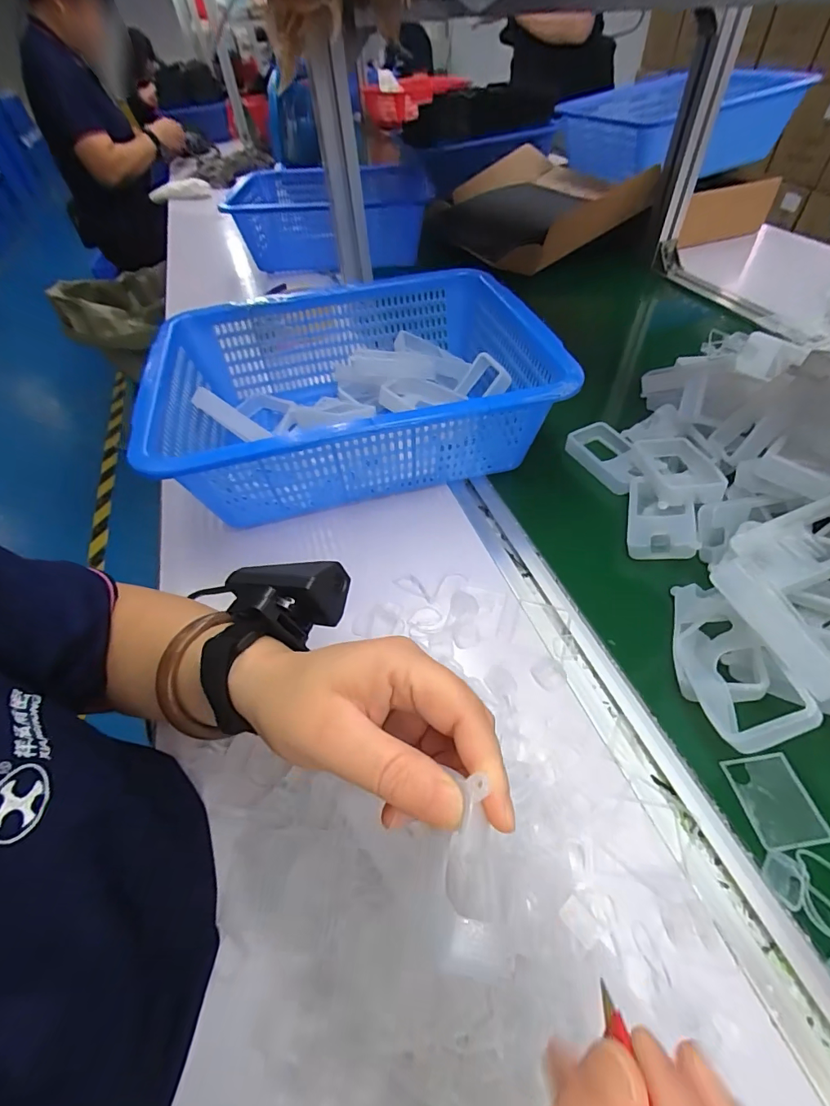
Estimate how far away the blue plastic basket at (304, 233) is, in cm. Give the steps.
Endpoints: (220, 203), (430, 198)
Actual size ≈ 43.6 cm
Size in the image = √((430 - 220)² + (203 - 198)²) = 210 px
Focal length ≈ 460 px
Depth = focal length × actual size / size in the image = 460 × 43.6 / 210 = 95.5 cm
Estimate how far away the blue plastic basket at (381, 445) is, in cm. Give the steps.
Endpoints: (125, 457), (580, 364)
Actual size ≈ 50.8 cm
Size in the image = √((580 - 125)² + (457 - 364)²) = 464 px
Depth = focal length × actual size / size in the image = 460 × 50.8 / 464 = 50.4 cm
